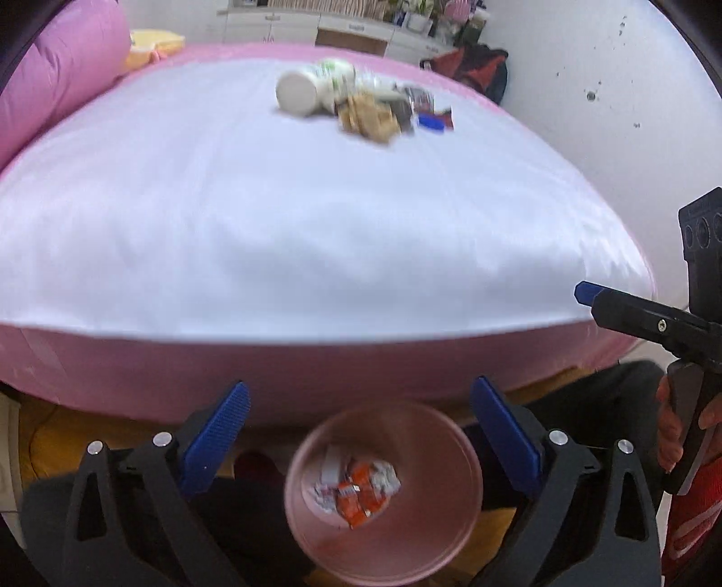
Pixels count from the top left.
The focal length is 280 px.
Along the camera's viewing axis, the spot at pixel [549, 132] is 1.226 m out.
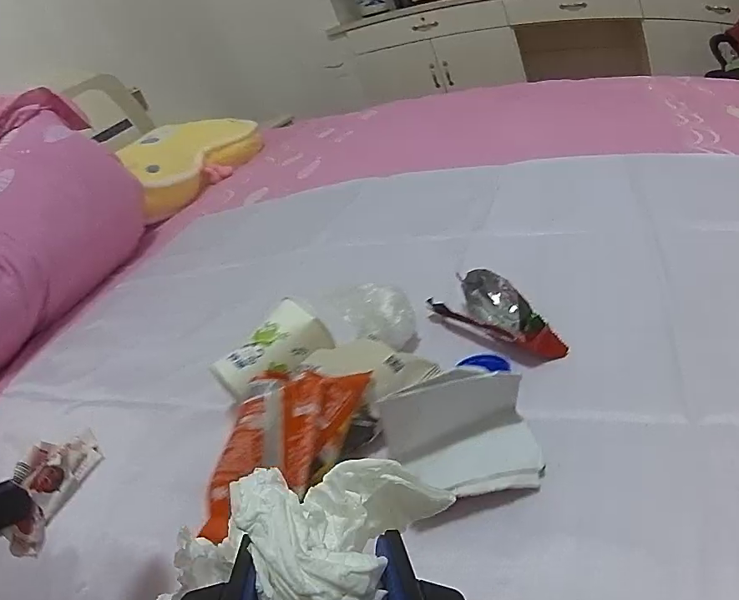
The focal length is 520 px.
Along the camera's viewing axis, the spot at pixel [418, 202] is 0.682 m out.
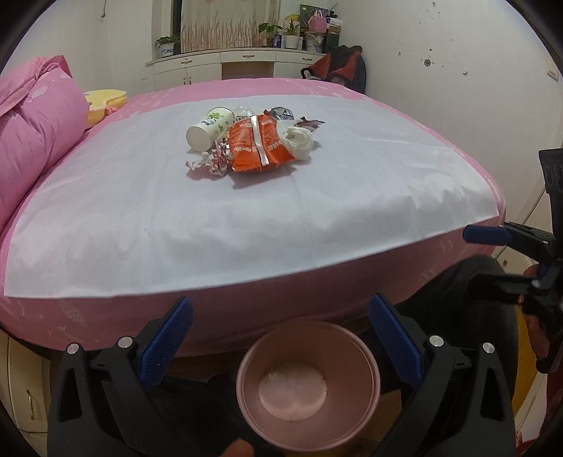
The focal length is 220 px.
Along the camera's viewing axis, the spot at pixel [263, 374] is 0.514 m out.
